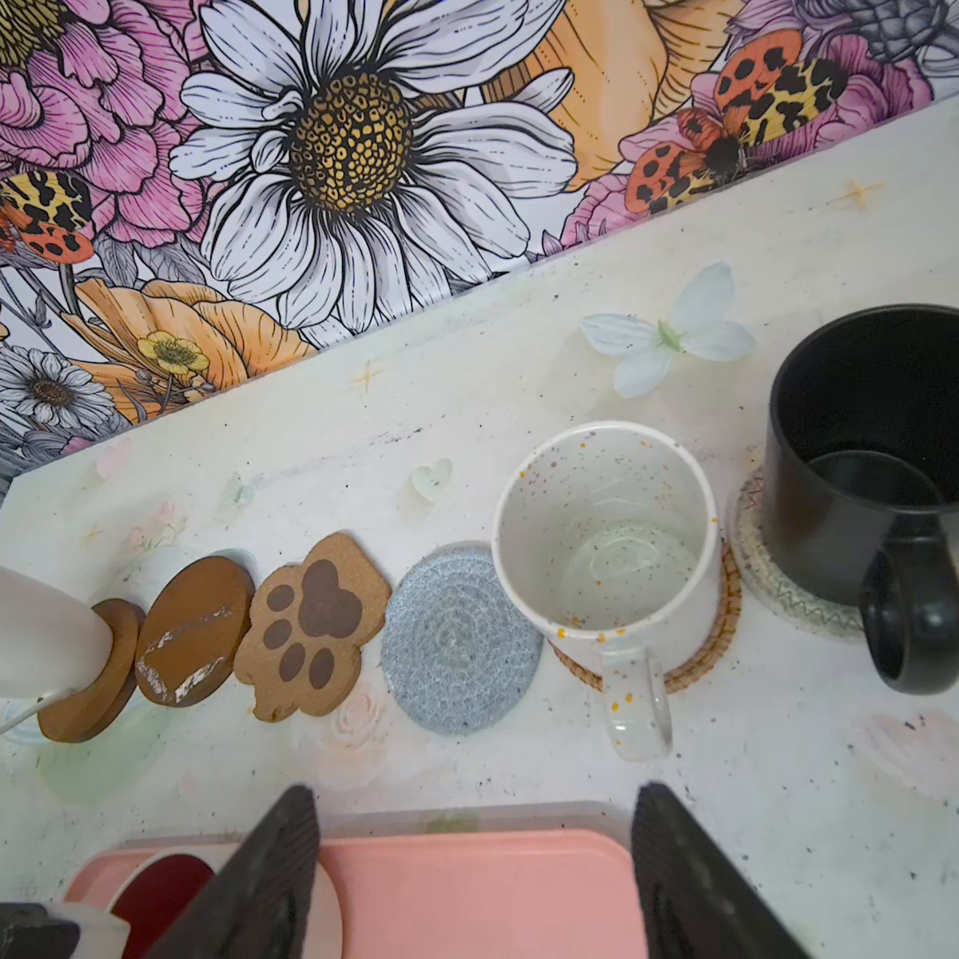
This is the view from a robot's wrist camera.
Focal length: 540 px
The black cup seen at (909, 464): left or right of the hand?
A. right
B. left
A. right
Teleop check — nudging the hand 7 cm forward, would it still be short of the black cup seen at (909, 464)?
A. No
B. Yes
B. Yes
